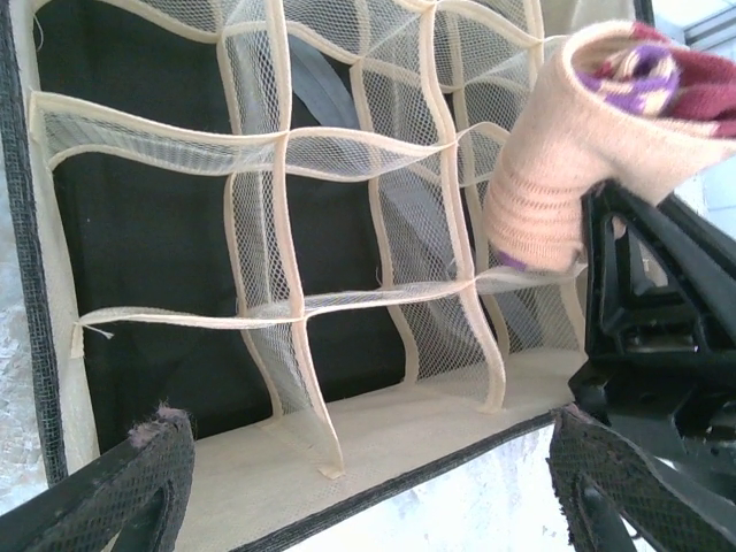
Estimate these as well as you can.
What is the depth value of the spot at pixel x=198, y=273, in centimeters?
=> Roughly 22.2 centimeters from the viewpoint.
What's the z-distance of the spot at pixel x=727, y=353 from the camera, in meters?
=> The camera is 0.156 meters from the spot at pixel x=727, y=353.
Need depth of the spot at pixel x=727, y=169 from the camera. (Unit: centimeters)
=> 59.0 centimeters, roughly.
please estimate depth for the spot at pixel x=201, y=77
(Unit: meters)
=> 0.228 meters from the camera.
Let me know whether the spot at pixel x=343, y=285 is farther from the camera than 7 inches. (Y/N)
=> Y
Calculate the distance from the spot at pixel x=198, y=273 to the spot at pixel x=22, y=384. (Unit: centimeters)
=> ~8.3 centimeters
